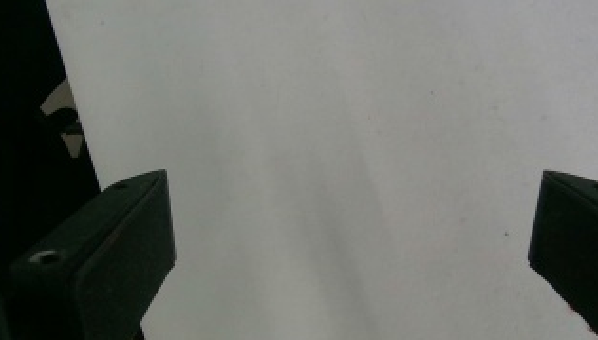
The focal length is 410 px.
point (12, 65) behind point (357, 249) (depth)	17cm.
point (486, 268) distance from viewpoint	19cm.
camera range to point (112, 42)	22cm.
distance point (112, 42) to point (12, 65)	22cm.
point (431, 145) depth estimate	20cm.
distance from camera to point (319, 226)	20cm.
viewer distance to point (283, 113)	21cm.
